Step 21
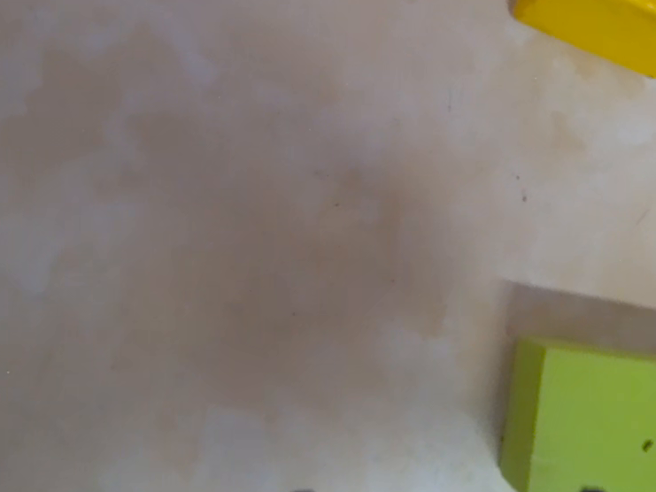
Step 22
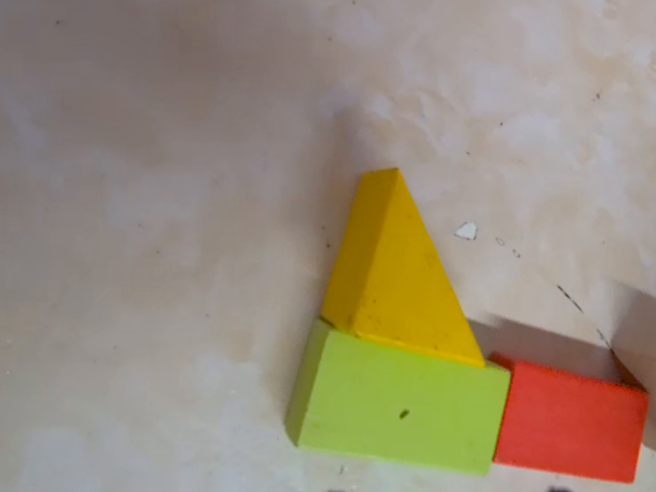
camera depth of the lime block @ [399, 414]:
16.9 centimeters
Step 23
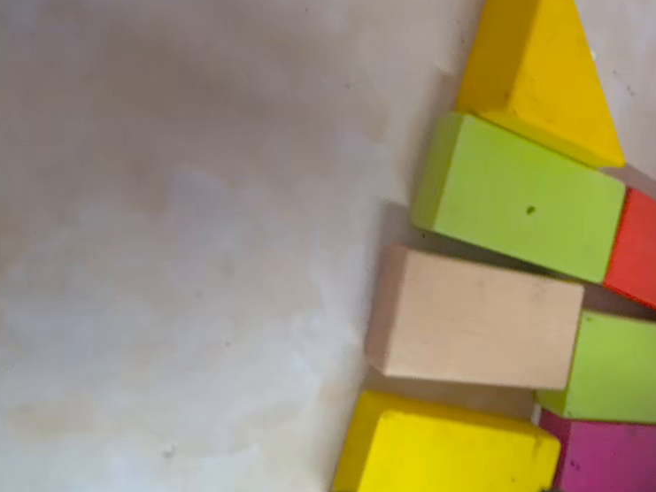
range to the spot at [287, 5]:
14.4 centimeters
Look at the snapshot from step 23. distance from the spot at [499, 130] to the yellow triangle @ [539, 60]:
2.1 centimeters
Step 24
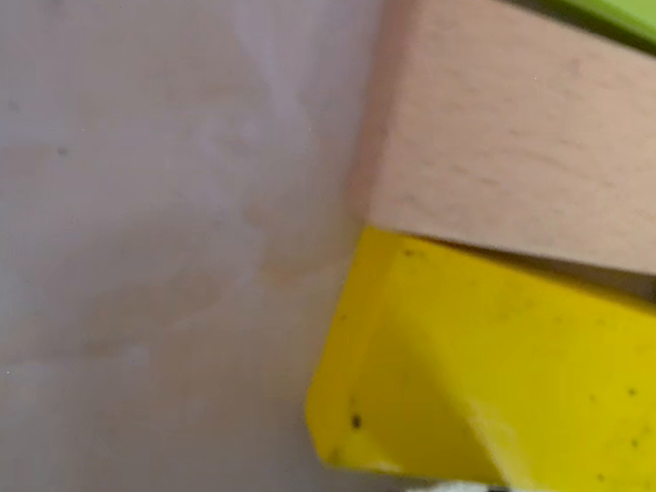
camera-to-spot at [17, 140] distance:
7.6 centimeters
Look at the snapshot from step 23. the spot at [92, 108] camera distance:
13.6 centimeters
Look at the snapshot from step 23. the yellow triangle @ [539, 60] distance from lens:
13.5 centimeters
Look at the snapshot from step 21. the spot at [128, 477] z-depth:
12.9 centimeters
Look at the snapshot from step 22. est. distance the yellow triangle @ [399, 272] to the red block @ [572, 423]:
8.4 centimeters
